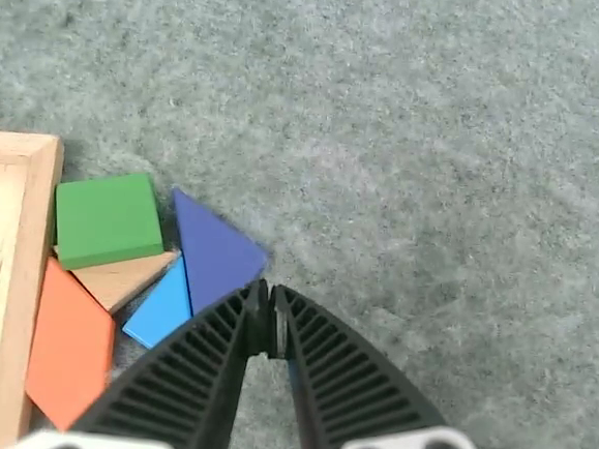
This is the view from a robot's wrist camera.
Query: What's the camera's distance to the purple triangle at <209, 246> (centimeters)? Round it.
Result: 18 centimeters
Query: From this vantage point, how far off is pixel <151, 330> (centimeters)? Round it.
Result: 17 centimeters
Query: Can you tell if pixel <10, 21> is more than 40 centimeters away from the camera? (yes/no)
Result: no
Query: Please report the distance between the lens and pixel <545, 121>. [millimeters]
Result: 251 millimeters
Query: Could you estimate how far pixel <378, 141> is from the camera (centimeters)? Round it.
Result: 23 centimeters
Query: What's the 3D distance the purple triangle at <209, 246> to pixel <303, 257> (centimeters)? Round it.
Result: 4 centimeters
